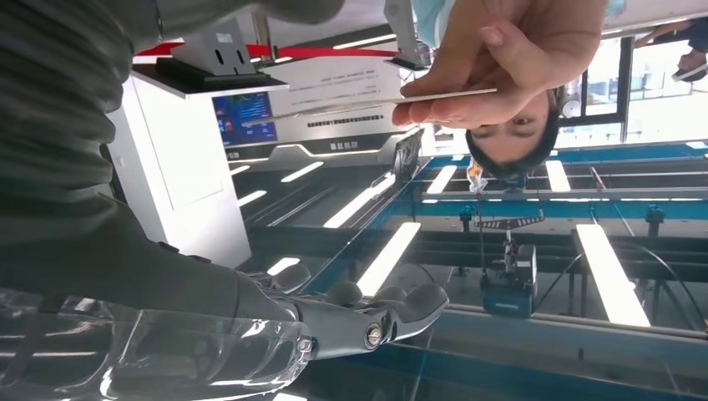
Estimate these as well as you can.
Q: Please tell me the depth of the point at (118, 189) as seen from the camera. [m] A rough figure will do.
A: About 3.06m.
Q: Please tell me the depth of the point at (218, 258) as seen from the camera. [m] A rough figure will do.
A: About 3.43m.
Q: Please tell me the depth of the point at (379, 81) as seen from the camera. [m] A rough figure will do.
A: About 6.37m.
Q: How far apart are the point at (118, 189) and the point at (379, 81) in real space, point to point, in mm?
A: About 4624mm.
